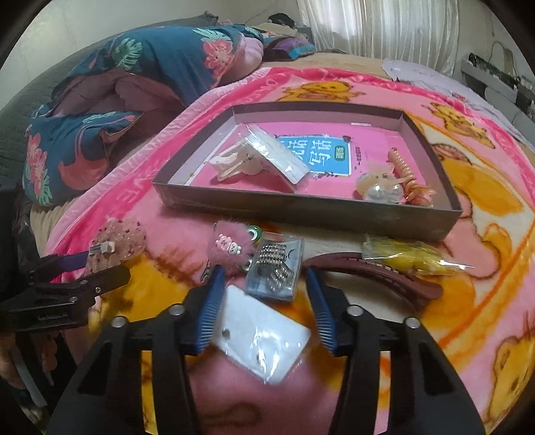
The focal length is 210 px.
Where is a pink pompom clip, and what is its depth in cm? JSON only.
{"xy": [231, 248], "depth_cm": 13.8}
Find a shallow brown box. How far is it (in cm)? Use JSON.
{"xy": [400, 221], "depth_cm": 13.4}
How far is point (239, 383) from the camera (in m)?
0.096
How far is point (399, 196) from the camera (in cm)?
15.8
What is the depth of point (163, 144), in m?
0.369
